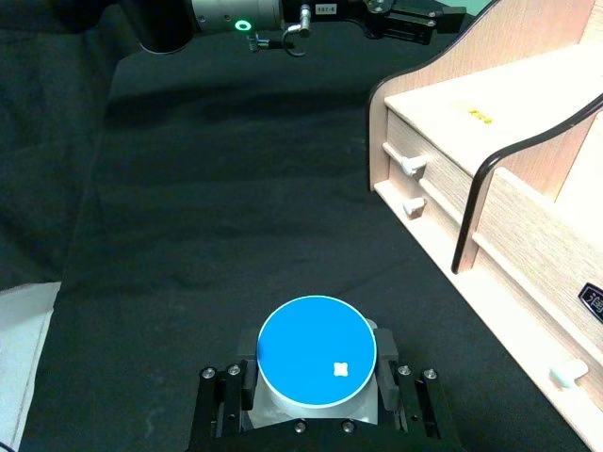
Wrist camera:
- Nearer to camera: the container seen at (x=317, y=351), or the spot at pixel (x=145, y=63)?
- Going with the container seen at (x=317, y=351).
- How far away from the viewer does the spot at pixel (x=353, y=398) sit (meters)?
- It's about 0.139 m away.
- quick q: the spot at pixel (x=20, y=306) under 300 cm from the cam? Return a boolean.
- True
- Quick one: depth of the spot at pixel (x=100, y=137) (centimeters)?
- The spot at pixel (x=100, y=137) sits about 45.5 cm away.
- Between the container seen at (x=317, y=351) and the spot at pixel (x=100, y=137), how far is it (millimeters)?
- It's about 429 mm.
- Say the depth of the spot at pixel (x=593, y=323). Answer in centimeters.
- Depth: 15.7 cm.
